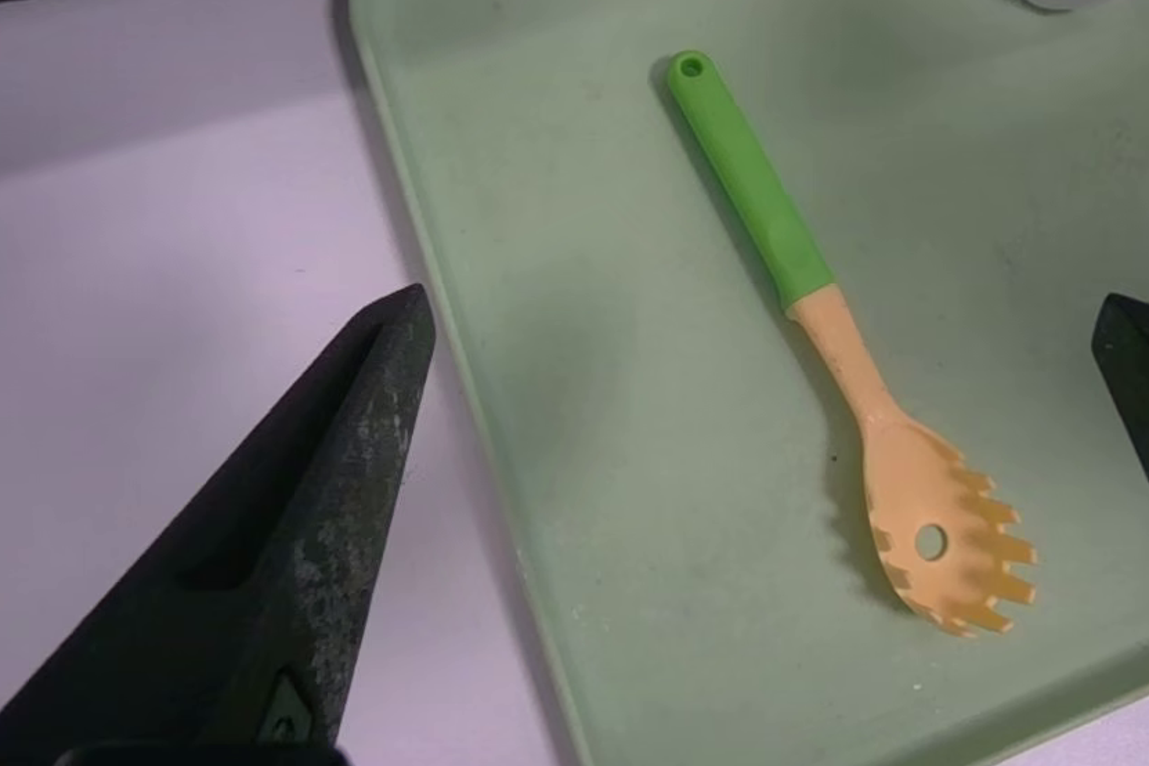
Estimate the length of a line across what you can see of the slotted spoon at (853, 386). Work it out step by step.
Physical size ≈ 17.0 cm
Edges: (668, 85), (1003, 631)
Size in the image = √((1003 − 668)² + (631 − 85)²) = 641 px
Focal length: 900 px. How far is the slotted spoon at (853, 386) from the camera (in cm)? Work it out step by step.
Distance from the camera = focal length × physical size ÷ size in the image = 900 × 17.0 ÷ 641 = 23.9 cm
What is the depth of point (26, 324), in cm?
22.0
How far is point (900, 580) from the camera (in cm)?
22.8
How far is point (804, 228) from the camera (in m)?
0.240
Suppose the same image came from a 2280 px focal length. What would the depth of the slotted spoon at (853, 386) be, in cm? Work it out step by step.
Distance from the camera = focal length × physical size ÷ size in the image = 2280 × 17.0 ÷ 641 = 60.5 cm
